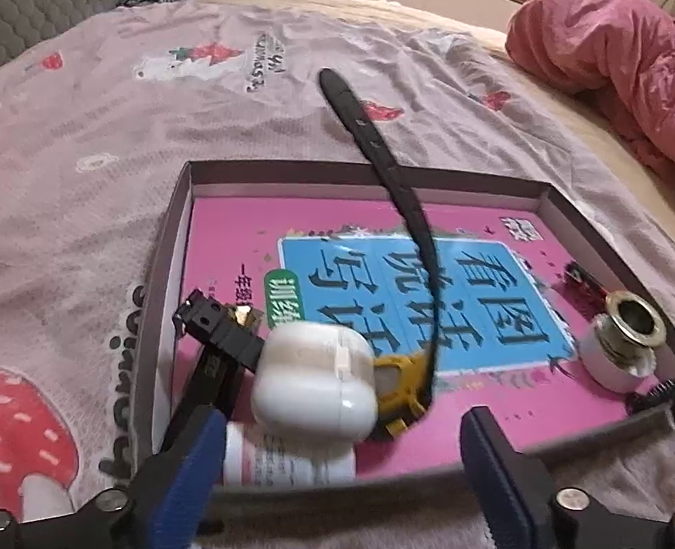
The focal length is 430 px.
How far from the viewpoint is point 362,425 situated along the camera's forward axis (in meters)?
0.14

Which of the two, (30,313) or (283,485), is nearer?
(283,485)

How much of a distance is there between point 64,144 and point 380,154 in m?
0.34

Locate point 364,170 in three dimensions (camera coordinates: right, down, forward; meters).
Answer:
(0.019, -0.077, 0.315)

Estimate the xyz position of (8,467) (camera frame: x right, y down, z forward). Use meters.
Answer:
(-0.137, 0.077, 0.127)

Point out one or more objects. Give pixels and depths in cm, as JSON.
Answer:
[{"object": "white case", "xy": [315, 383], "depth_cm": 14.4}, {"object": "black strap", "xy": [410, 212], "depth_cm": 12.8}, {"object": "shallow tray", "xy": [578, 229], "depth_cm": 31.4}, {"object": "pill bottle", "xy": [284, 461], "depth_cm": 13.8}]

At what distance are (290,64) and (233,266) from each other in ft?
1.36

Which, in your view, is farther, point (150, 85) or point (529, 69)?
point (529, 69)

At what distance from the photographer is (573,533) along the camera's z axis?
0.194 feet

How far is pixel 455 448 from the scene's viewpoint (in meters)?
0.18

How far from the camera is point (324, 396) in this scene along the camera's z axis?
0.464 feet

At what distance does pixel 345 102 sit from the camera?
4.66 inches

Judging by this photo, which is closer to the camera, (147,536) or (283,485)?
(147,536)

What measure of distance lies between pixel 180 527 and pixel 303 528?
91 mm

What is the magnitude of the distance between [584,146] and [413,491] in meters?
0.52

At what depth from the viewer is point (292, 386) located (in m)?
0.14

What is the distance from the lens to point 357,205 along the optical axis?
12.56 inches

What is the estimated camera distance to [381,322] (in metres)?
0.23
